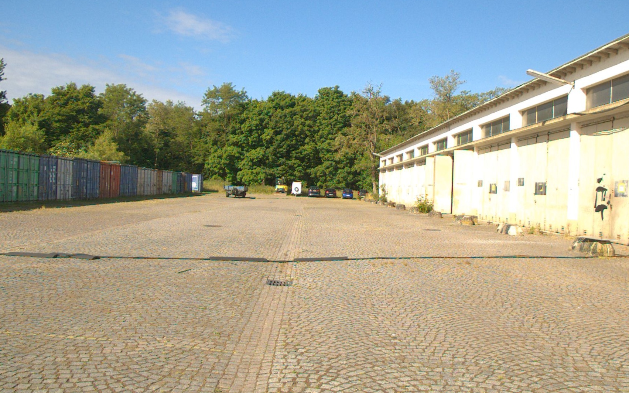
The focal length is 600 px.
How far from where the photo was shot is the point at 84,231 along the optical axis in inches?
743

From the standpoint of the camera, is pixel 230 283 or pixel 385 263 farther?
pixel 385 263

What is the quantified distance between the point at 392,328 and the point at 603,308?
10.1 feet

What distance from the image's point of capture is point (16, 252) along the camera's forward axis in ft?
43.4

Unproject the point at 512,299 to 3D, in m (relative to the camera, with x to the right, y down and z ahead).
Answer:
(2.83, 1.40, 8.48)

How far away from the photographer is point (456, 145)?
122 feet

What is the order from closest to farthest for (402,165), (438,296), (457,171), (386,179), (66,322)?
(66,322) → (438,296) → (457,171) → (402,165) → (386,179)

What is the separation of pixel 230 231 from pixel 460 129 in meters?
19.6

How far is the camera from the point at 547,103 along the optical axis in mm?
23225

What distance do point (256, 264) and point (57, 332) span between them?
634 centimetres

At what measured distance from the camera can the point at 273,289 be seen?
31.4ft

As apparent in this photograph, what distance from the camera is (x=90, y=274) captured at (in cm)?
1002

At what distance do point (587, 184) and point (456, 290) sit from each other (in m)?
12.6

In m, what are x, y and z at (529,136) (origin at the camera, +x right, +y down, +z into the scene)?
(9.02, -2.41, 24.87)

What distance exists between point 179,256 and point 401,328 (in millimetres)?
7235

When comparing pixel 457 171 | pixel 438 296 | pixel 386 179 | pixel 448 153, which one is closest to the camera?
pixel 438 296

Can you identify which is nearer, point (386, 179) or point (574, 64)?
point (574, 64)

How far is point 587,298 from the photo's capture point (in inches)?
335

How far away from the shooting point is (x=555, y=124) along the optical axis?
2141 centimetres

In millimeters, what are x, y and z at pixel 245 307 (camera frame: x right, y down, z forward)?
(-926, 1409, 8015)

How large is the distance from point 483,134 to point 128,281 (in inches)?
1017

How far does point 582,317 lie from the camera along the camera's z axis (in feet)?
23.6

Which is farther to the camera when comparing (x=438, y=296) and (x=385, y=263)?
(x=385, y=263)
